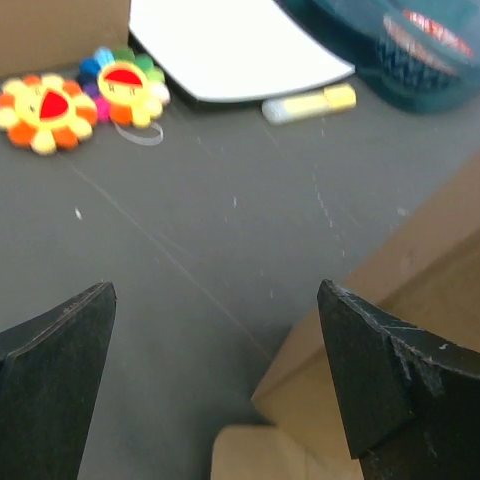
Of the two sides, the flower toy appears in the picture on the left.
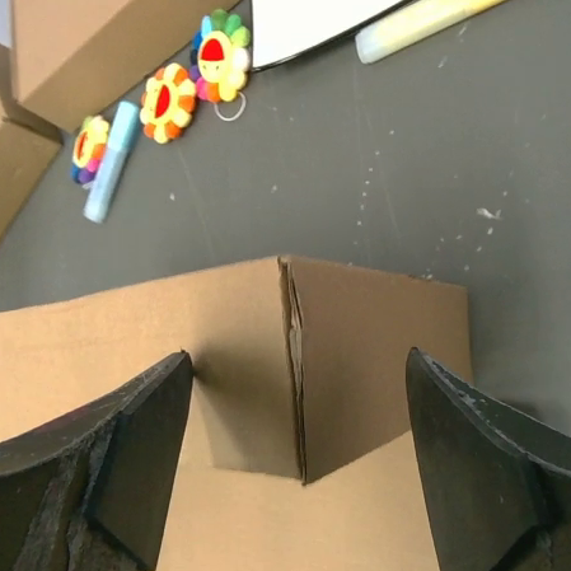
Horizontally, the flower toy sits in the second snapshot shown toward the left.
